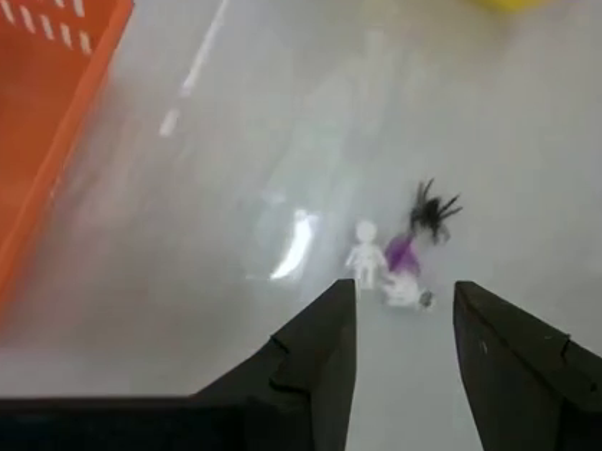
Question: If this photo were cropped to just its right half, would most of the orange basket at pixel x=13, y=20 survive the crop?
Answer: No

Question: If every pixel's y were replaced by height minus y, which side would the black spider at pixel x=433, y=213 land on, right or left?
Answer: Right

